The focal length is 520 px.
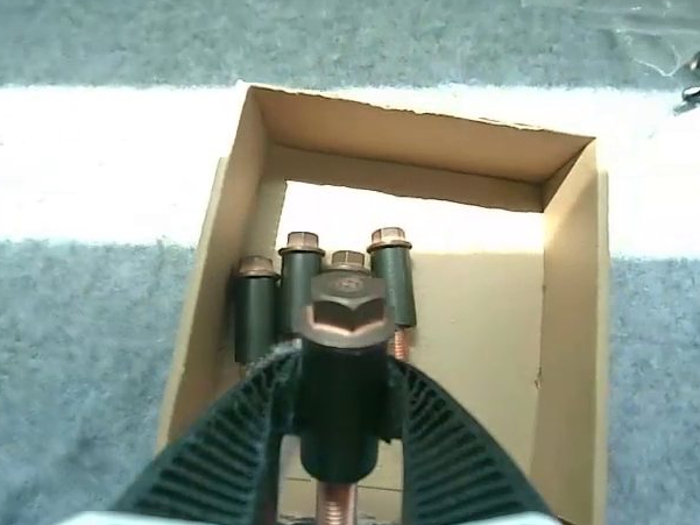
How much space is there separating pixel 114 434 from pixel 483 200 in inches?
7.71

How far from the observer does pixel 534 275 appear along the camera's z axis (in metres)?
0.248

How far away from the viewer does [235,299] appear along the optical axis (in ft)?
0.743

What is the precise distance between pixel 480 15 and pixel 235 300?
0.203 metres

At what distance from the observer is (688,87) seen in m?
0.281

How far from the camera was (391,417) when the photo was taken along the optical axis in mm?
112

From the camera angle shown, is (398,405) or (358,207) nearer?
(398,405)

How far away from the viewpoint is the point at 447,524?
7.7 cm

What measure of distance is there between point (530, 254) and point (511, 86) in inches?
3.67

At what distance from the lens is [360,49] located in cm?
27.8

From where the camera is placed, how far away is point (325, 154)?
0.849 ft

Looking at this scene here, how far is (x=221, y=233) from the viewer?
20.5 cm

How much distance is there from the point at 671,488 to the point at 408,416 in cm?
19.5

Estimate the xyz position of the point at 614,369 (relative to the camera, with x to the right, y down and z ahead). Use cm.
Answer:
(12.3, 5.0, 24.0)

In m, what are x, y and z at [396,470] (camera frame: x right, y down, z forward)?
(0.020, 0.088, 0.221)

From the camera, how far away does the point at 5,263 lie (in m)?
0.239

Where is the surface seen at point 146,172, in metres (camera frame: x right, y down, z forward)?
(-0.096, -0.042, 0.254)

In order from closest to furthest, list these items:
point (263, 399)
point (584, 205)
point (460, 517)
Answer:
point (460, 517), point (263, 399), point (584, 205)

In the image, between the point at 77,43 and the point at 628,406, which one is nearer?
the point at 628,406

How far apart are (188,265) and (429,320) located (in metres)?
0.113

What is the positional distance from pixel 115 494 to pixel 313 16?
0.807 ft

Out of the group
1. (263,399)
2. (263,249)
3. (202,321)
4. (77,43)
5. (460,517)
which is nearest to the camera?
(460,517)

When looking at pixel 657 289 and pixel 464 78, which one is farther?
pixel 464 78
